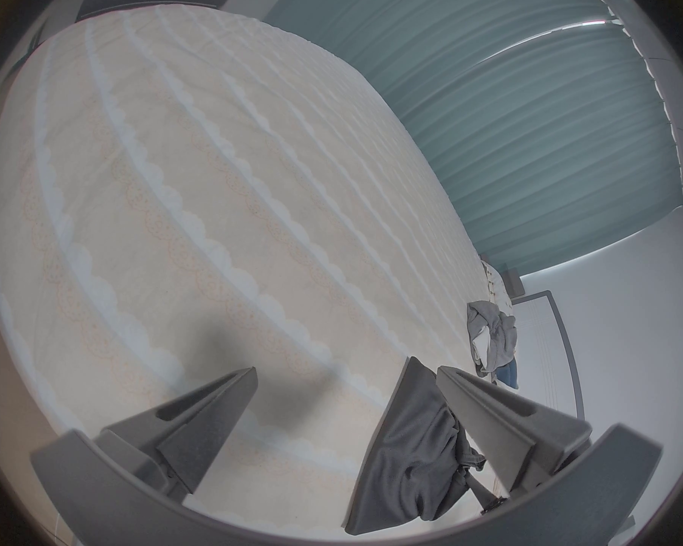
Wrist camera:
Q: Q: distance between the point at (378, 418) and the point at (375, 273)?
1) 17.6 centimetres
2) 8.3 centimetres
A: 1) 17.6 centimetres
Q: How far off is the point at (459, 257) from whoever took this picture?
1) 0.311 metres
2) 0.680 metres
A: 2) 0.680 metres
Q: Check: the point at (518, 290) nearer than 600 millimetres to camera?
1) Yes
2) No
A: 2) No
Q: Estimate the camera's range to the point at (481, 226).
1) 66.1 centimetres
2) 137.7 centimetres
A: 2) 137.7 centimetres
